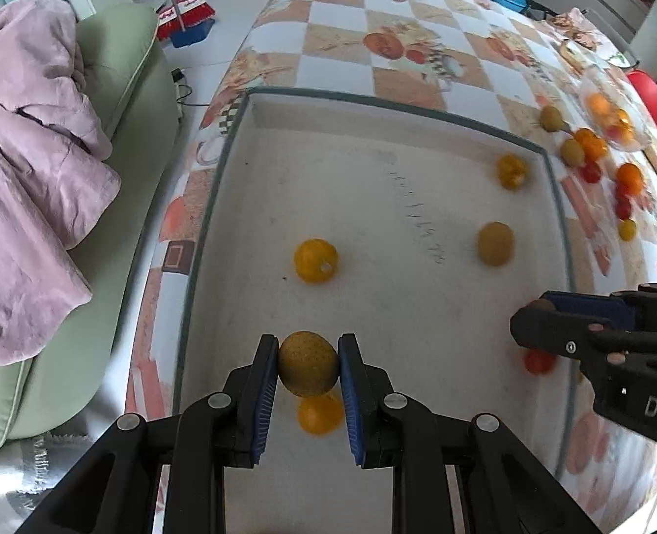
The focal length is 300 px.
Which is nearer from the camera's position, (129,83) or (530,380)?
(530,380)

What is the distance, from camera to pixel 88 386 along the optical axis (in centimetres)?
46.7

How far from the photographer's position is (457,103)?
0.22m

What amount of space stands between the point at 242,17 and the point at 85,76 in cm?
122.2

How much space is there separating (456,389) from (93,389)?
0.72 meters

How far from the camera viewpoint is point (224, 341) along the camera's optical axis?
5.77 inches

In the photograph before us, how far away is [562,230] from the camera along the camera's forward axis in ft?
0.50

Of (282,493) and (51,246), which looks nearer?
(282,493)

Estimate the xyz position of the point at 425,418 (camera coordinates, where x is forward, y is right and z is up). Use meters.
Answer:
(0.072, 0.027, -0.041)

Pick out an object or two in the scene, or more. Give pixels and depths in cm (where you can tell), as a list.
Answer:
- brownish-yellow round fruit [307,363]: 10.8 cm
- pink blanket [1,175]
- green sofa [137,139]: 51.9 cm
- white tray [257,103]: 16.4 cm

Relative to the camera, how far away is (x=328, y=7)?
25.6 cm

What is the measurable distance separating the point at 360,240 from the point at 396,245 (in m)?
0.02

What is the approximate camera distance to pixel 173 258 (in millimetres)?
162

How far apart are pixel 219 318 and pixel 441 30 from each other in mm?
383

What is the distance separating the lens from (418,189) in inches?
7.10

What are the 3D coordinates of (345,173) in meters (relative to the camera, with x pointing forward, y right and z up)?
(0.179, 0.011, 0.057)

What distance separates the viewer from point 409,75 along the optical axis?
227 millimetres

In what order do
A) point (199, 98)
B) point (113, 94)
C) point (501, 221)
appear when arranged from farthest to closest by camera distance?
point (199, 98), point (113, 94), point (501, 221)
